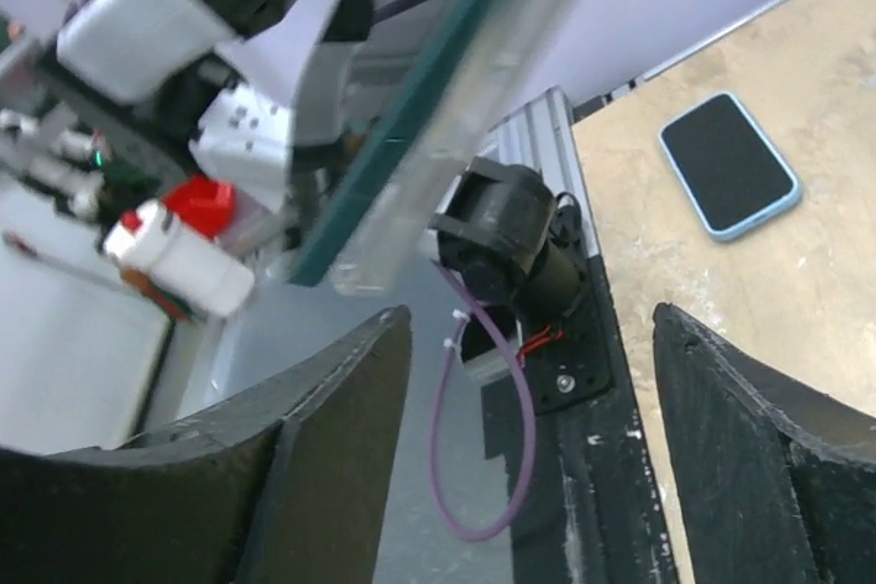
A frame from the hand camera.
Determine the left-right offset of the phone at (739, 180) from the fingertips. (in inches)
Right 6.5 in
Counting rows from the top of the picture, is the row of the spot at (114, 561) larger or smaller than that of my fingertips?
Larger
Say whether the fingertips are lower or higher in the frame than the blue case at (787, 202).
Lower
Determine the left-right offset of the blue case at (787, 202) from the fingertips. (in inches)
Right 7.5 in
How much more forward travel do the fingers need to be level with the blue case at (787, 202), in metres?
0.259 m
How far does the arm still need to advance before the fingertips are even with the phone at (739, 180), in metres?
0.297 m
